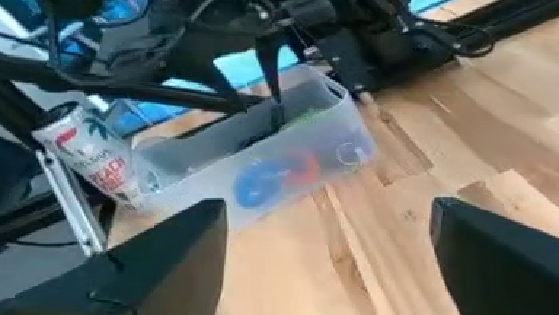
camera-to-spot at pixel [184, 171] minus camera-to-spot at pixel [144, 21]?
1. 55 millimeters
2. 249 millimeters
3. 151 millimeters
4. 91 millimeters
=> 3
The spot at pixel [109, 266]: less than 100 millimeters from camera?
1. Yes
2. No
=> 1
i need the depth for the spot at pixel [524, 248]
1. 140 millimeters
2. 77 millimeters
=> 2
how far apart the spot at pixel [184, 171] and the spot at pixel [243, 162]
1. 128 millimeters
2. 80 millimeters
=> 1
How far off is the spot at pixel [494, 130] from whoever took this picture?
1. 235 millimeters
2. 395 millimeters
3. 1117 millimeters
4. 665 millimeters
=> 2
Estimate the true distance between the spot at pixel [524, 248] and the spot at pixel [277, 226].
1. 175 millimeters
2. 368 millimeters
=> 2
